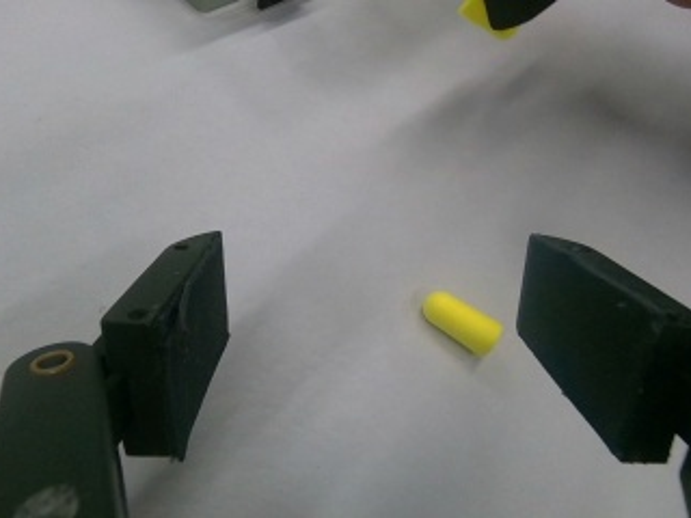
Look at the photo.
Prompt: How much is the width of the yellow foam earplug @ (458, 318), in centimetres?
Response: 1.1

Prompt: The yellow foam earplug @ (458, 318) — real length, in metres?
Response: 0.025

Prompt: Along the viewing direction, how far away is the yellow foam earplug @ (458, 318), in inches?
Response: 5.8

